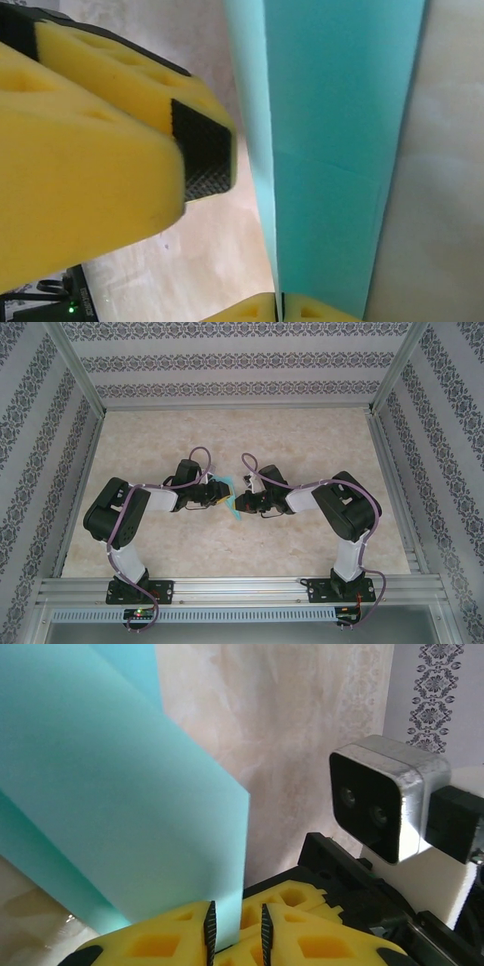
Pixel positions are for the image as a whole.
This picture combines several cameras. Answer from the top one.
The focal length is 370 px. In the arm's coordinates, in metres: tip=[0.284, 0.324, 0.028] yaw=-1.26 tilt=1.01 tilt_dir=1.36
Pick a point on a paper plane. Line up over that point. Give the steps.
Paper plane: pixel (340, 106)
Where the gripper would land: (326, 300)
Error right in the image ~ 0.016 m
Error up in the image ~ 0.050 m
Image right, in the arm's axes = (cos(yaw), sin(yaw)) = (cos(-1.26), sin(-1.26)) = (0.306, -0.952)
Image up, in the arm's axes = (-sin(yaw), cos(yaw)) = (0.952, 0.306)
Move = error right * image right + error up * image up = 0.016 * (0.306, -0.952) + 0.050 * (0.952, 0.306) = (0.052, 0.000) m
New position = tip + move = (0.284, 0.324) + (0.052, 0.000) = (0.336, 0.324) m
Length of the move = sqrt(0.052**2 + 0.000**2) = 0.052 m
Lined up before moving (within 0.02 m)? 0.052 >= 0.02, so no
